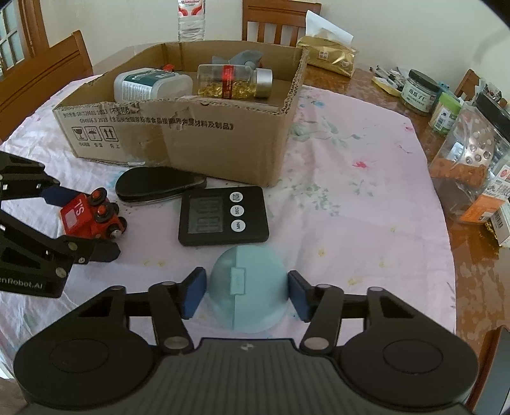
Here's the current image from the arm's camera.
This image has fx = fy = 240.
<question>Seen from the wrist camera, is moving the black oval case near 159,188 toward the light blue egg-shaped case near 247,287 a move to the right or to the left?
A) left B) right</question>
<answer>B</answer>
<question>For the black oval case near 159,188 to reach the light blue egg-shaped case near 247,287, which vertical direction in the image does it need to move?
A) up B) down</question>
<answer>B</answer>
<question>As the camera sees it, how much left or right, up or down, and forward or back does the light blue egg-shaped case near 247,287 need to travel to get to the box near 198,127?
A) right by 3.7 cm, down by 10.6 cm, forward by 3.8 cm B) left by 3.7 cm, down by 10.6 cm, forward by 3.8 cm C) right by 3.7 cm, up by 10.6 cm, forward by 3.8 cm D) left by 3.7 cm, up by 10.6 cm, forward by 3.8 cm</question>
<answer>D</answer>
<question>To be placed on the light blue egg-shaped case near 247,287, does the black digital timer have to go down or up in the frame?
A) down B) up</question>
<answer>A</answer>
<question>Fingers open to 13 cm. Is the black digital timer too wide for them?
A) No B) Yes</question>
<answer>A</answer>
